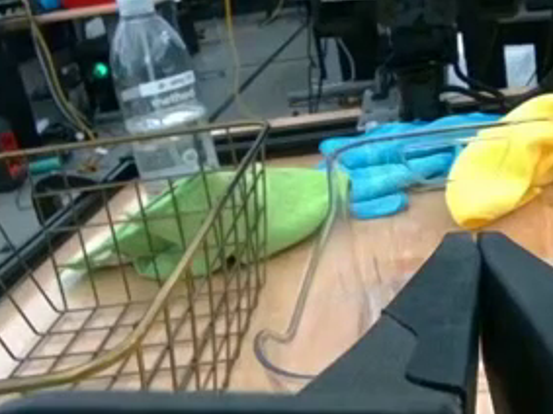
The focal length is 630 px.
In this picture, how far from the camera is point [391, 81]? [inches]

30.3 in

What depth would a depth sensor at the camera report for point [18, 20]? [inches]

171.0 in

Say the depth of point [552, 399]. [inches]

2.6 in

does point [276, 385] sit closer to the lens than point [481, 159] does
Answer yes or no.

Yes

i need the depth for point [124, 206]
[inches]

28.9 in

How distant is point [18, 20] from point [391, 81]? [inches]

161.6 in

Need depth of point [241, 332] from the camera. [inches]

18.2 in

